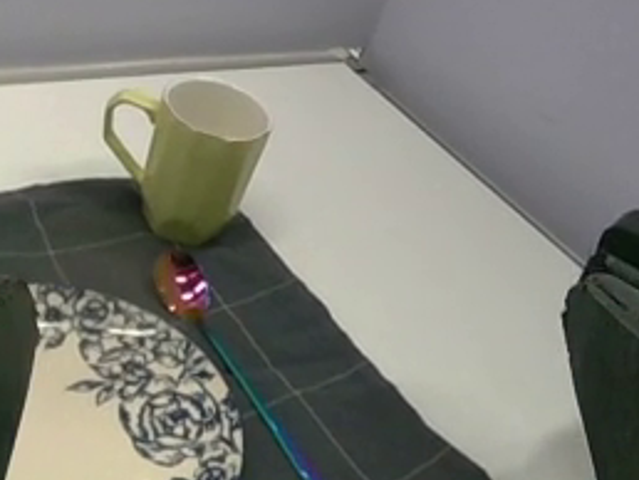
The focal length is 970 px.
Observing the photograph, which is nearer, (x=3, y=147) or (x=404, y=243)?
(x=3, y=147)

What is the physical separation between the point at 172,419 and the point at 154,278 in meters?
0.129

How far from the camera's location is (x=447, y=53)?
108.0cm

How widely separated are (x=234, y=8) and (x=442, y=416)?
501 mm

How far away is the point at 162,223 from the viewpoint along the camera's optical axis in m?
0.731

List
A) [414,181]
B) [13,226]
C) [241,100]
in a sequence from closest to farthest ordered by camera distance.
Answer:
[13,226] → [241,100] → [414,181]

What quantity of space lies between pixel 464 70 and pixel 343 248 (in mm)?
346

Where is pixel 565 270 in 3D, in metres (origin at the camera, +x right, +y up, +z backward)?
(0.233, -0.029, -0.915)

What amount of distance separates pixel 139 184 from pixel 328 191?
20.0cm

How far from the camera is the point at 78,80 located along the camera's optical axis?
88.7cm

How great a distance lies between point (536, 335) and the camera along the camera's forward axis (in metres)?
0.814

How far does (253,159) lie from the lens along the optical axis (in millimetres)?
716

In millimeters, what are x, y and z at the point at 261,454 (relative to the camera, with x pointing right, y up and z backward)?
(-36, -132, -612)

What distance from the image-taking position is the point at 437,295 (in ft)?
2.655

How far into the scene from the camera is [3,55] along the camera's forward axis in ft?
2.818

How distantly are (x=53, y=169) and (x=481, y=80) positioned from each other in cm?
49.7

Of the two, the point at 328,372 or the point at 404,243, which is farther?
the point at 404,243

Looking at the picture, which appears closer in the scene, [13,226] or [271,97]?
[13,226]

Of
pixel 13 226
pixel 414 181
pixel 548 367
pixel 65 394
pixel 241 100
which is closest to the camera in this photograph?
pixel 65 394

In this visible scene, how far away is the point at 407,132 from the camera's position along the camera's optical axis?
102.7 cm

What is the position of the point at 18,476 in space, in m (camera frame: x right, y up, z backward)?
(-0.163, -0.128, -0.535)

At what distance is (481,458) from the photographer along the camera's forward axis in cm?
67.6

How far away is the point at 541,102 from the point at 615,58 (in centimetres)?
9.8
